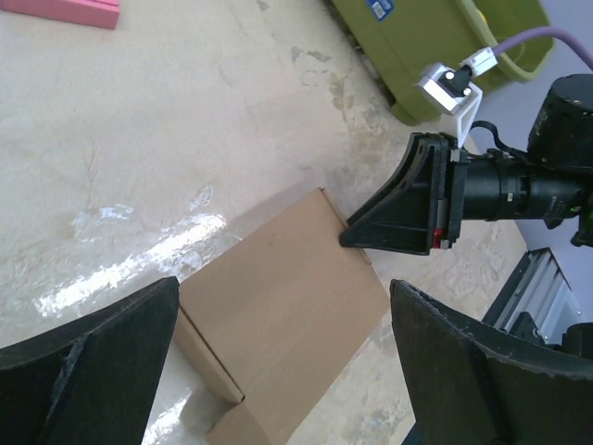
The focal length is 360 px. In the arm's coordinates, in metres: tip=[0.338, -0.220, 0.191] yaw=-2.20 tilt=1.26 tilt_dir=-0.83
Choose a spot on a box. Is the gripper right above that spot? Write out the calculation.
Box: pixel (279, 312)
Spot straight below the gripper: (191, 315)
Error right in the image: about 0.071 m
Error up in the image: about 0.007 m
Image right, in the arm's axes = (cos(yaw), sin(yaw)) = (cos(-2.20), sin(-2.20)) = (-0.589, -0.808)
Image up, in the arm's axes = (-sin(yaw), cos(yaw)) = (0.808, -0.589)
Move = error right * image right + error up * image up = 0.071 * (-0.589, -0.808) + 0.007 * (0.808, -0.589) = (-0.036, -0.061) m
New position = tip + move = (0.338, -0.220) + (-0.036, -0.061) = (0.302, -0.281) m
Length of the move = sqrt((-0.036)^2 + (-0.061)^2) = 0.071 m
Lined up (within 0.02 m)? 0.071 >= 0.02, so no
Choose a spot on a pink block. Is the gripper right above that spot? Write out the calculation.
Pink block: pixel (95, 16)
Spot straight below the gripper: (191, 315)
Error right in the image: about -0.102 m
Error up in the image: about 0.249 m
Image right, in the arm's axes = (cos(yaw), sin(yaw)) = (cos(-2.20), sin(-2.20)) = (-0.589, -0.808)
Image up, in the arm's axes = (-sin(yaw), cos(yaw)) = (0.808, -0.589)
Move = error right * image right + error up * image up = -0.102 * (-0.589, -0.808) + 0.249 * (0.808, -0.589) = (0.261, -0.064) m
New position = tip + move = (0.338, -0.220) + (0.261, -0.064) = (0.599, -0.284) m
Length of the move = sqrt(0.261^2 + (-0.064)^2) = 0.269 m
Lined up (within 0.02 m)? 0.269 >= 0.02, so no
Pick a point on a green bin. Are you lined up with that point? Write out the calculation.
Green bin: pixel (422, 32)
Spot straight below the gripper: (191, 315)
Error right in the image: about 0.232 m
Error up in the image: about 0.349 m
Image right, in the arm's axes = (cos(yaw), sin(yaw)) = (cos(-2.20), sin(-2.20)) = (-0.589, -0.808)
Image up, in the arm's axes = (-sin(yaw), cos(yaw)) = (0.808, -0.589)
Move = error right * image right + error up * image up = 0.232 * (-0.589, -0.808) + 0.349 * (0.808, -0.589) = (0.145, -0.393) m
New position = tip + move = (0.338, -0.220) + (0.145, -0.393) = (0.483, -0.613) m
Length of the move = sqrt(0.145^2 + (-0.393)^2) = 0.419 m
Lined up (within 0.02 m)? 0.419 >= 0.02, so no
